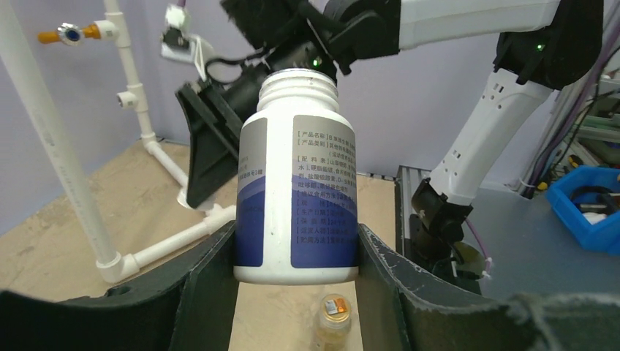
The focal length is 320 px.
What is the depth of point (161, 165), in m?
0.778
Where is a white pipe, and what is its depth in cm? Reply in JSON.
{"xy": [16, 54], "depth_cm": 30.4}
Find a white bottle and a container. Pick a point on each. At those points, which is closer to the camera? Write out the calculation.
White bottle: at (295, 234), depth ≈ 10.8 cm
Container: at (332, 321), depth ≈ 37.6 cm
Depths: 10.8 < 37.6
Closer to the camera: white bottle
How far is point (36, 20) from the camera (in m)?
0.584
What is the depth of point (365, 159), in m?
0.847
